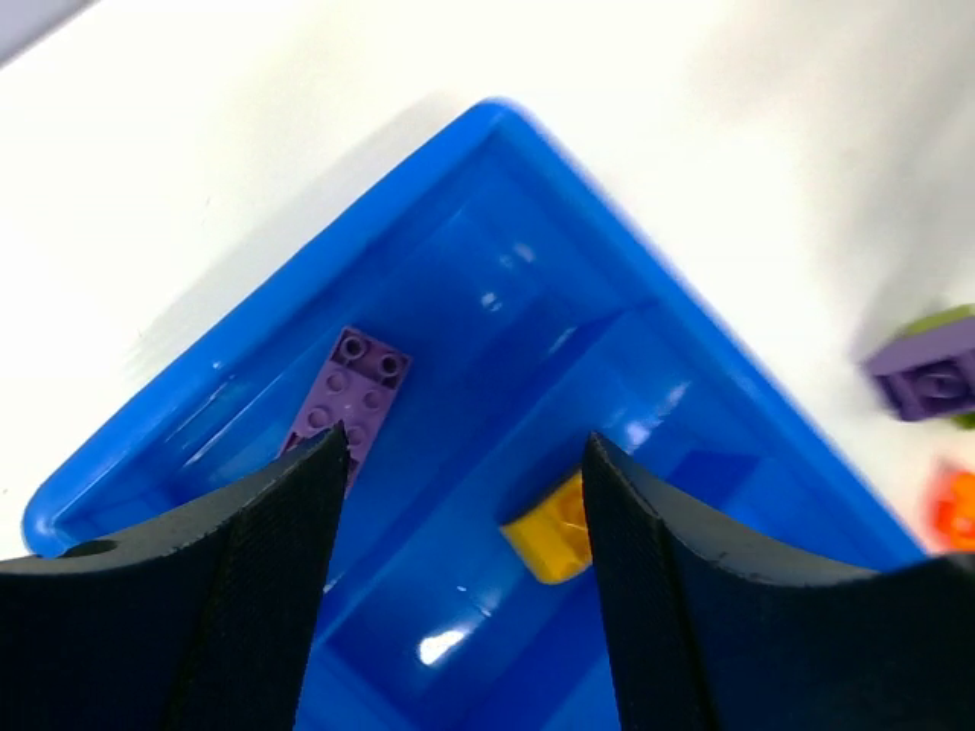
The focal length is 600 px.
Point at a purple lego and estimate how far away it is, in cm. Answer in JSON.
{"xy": [357, 384], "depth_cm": 24.2}
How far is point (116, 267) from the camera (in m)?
0.25
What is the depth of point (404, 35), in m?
0.28
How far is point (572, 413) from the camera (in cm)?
28.0
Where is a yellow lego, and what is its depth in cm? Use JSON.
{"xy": [550, 536], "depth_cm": 25.2}
